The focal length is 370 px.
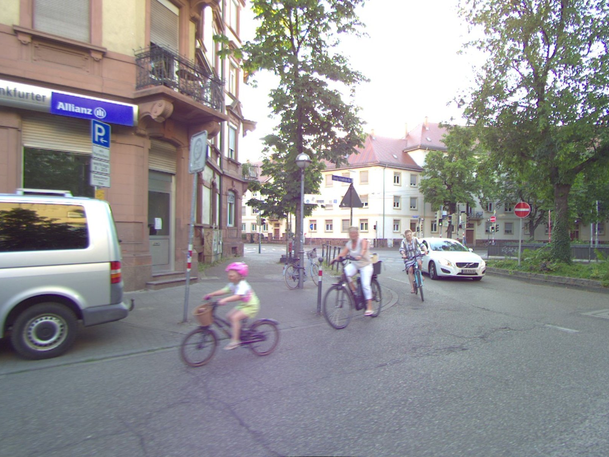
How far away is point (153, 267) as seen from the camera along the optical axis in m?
10.5

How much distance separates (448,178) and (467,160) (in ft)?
9.71

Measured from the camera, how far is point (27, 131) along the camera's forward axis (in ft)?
27.9

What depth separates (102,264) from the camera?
5034 millimetres

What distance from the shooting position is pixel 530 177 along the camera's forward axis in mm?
15024

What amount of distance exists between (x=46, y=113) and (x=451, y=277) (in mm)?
12436

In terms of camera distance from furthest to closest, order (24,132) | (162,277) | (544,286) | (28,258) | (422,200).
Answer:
(422,200) → (544,286) → (162,277) → (24,132) → (28,258)

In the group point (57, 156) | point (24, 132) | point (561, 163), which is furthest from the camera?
point (561, 163)

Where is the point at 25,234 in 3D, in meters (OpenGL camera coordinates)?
(-3.35, -0.07, -4.68)

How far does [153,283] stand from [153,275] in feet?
1.24

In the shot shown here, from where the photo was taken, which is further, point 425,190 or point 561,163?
point 425,190

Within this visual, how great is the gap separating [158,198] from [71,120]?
5107mm

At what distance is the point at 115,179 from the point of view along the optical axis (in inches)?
362

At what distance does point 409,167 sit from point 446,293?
43.3m

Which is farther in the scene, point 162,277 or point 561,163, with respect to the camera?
point 561,163

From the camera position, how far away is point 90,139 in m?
6.86

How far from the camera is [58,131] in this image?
28.8 feet

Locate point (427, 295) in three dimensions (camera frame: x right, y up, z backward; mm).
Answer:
(2993, -1567, -8988)

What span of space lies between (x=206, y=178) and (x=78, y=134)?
895 cm

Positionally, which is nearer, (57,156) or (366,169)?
(57,156)

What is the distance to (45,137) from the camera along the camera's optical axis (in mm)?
8654

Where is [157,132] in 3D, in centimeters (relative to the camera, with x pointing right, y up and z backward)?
(-389, 245, -1017)

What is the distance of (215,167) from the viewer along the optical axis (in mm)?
19587
